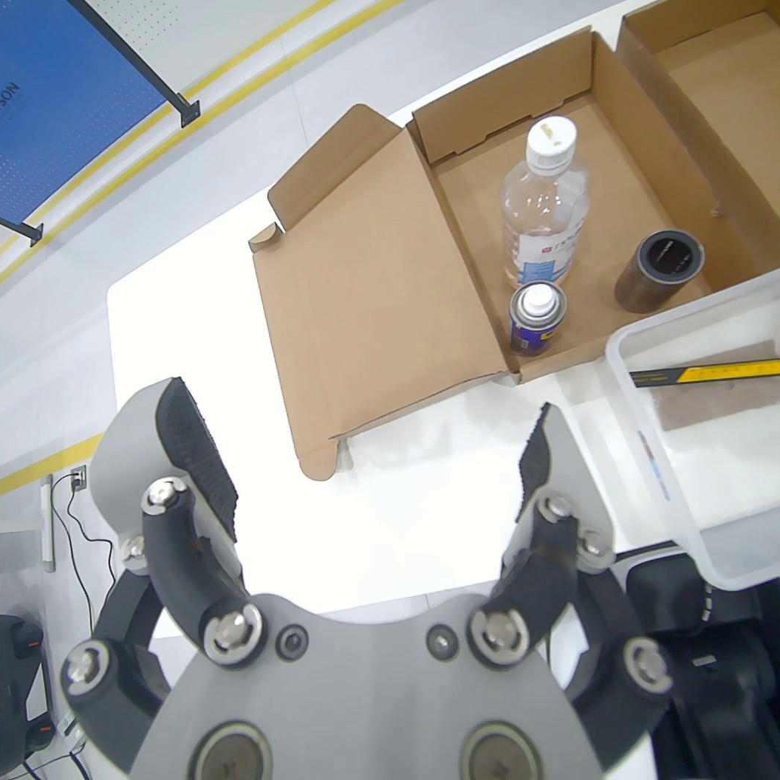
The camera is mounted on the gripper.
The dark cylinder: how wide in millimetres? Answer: Best guess: 50 mm.
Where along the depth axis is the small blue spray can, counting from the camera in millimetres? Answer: The small blue spray can sits about 284 mm away.
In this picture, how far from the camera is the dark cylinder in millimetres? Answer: Close to 306 mm.
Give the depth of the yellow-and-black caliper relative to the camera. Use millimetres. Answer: 305 mm, roughly.
